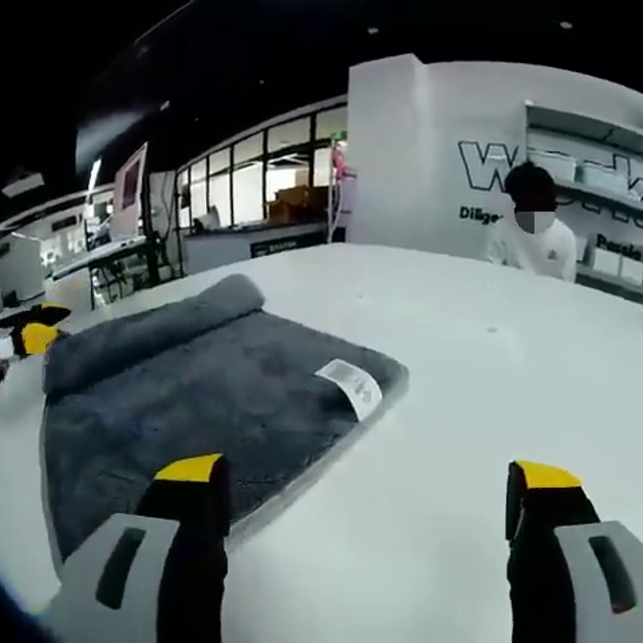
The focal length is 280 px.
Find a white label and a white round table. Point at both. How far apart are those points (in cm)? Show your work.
White label: at (355, 386), depth ~ 20.2 cm
White round table: at (560, 390), depth ~ 22.5 cm
Gap across the image ~ 20.2 cm
Depth gap = 22.5 - 20.2 = 2.3 cm
Total distance = sqrt(gap across the image**2 + depth gap**2) = sqrt(20.2**2 + 2.3**2) = 20.3 cm
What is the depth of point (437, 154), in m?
2.15
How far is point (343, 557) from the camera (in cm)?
10.5
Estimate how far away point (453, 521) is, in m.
0.12
